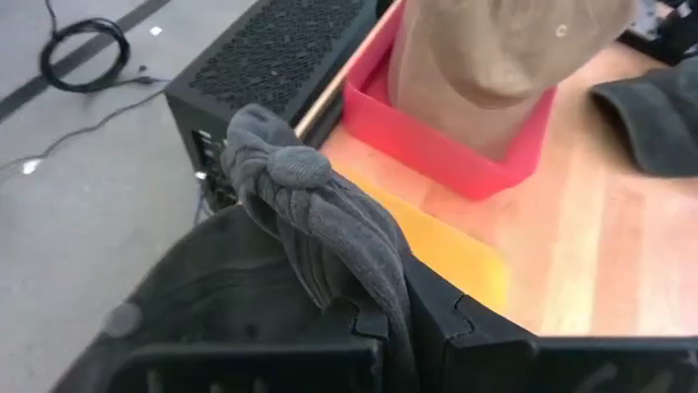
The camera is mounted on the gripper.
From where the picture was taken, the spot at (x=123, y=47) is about 49 in away.
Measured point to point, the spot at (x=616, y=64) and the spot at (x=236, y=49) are 27 in apart.
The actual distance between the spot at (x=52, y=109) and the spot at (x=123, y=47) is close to 13 in.
